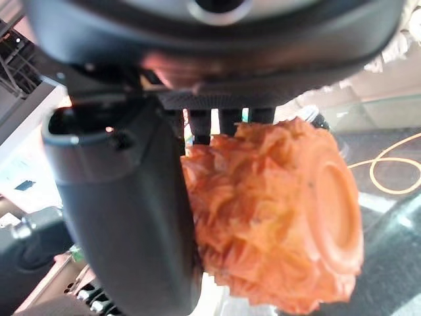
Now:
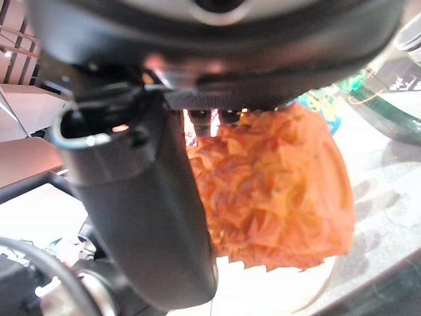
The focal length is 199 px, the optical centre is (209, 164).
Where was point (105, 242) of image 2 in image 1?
on the gripper
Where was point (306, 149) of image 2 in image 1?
moved
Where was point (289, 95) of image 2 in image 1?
on the gripper
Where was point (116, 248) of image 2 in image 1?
on the gripper
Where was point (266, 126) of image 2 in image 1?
moved
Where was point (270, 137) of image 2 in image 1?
moved
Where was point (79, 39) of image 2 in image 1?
on the gripper
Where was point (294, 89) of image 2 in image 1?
on the gripper
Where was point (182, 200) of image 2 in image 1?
moved
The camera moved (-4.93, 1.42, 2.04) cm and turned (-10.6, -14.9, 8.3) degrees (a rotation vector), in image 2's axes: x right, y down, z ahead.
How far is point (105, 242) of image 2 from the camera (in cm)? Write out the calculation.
Match in image 1: it moves with the camera, so can't triangulate
Depth by eye ~ 6.7 cm
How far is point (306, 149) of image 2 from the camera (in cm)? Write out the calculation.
Match in image 1: it moved, so can't triangulate
Depth by eye ~ 9.6 cm
